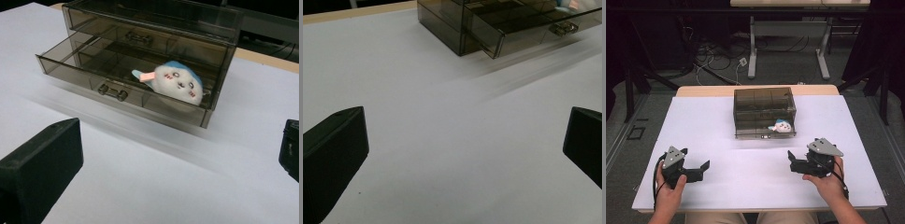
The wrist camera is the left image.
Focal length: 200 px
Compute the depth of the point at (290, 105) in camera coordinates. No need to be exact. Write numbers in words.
thirty-one centimetres
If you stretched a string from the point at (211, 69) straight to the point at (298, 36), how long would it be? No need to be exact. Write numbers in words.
one hundred sixty centimetres
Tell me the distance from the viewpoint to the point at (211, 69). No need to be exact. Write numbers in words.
twenty-five centimetres
